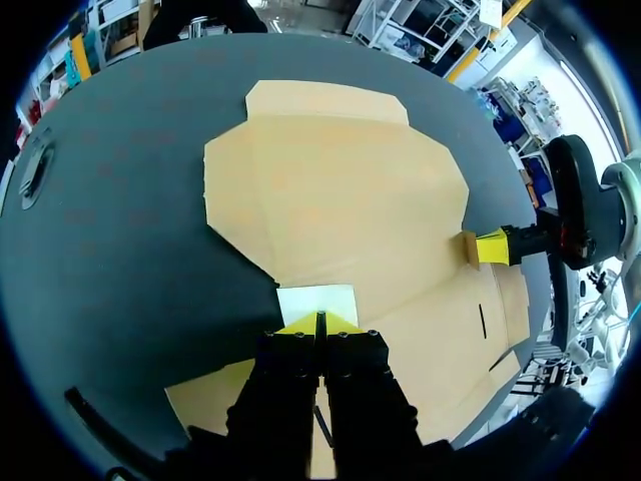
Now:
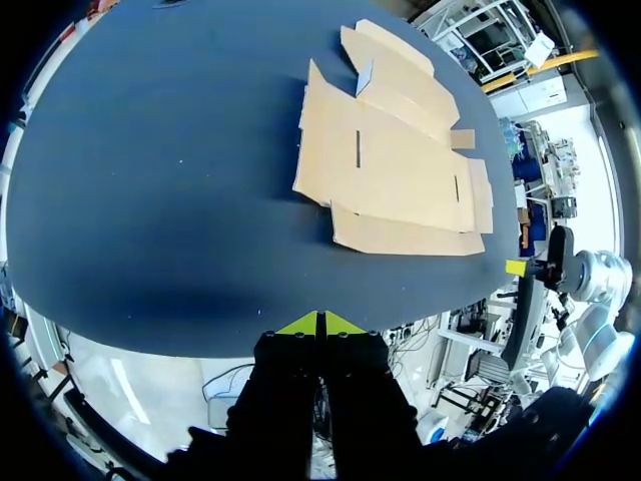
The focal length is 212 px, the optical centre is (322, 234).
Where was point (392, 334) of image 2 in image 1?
hidden
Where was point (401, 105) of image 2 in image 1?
[379, 277]
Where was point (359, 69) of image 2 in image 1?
[270, 262]
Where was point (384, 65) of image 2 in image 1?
[323, 185]
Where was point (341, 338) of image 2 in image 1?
on the gripper
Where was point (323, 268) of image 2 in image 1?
out of view
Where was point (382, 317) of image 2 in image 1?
out of view
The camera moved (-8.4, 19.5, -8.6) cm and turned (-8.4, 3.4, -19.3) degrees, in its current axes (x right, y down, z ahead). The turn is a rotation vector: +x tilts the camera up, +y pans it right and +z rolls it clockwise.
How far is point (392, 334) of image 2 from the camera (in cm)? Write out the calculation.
Match in image 1: hidden, so can't triangulate
Estimated depth ≈ 111.3 cm
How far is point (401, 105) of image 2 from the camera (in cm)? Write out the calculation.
Match in image 1: (379, 277)
Lens distortion: too large to triangulate
Estimated depth ≈ 23.4 cm
